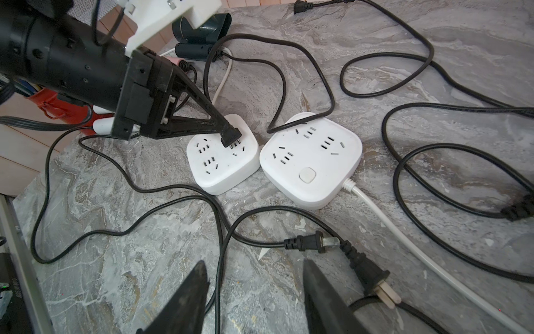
How wide is the white square power strip at 310,156, so I know how far to open the claw? (in cm) Just the number. 9.6
Say the depth of the plug at 314,241. (in cm) Just the number. 17.9
How far does the white square power strip at 310,156 lie from the point of view of this shot? (in cm) Just the number. 21.6
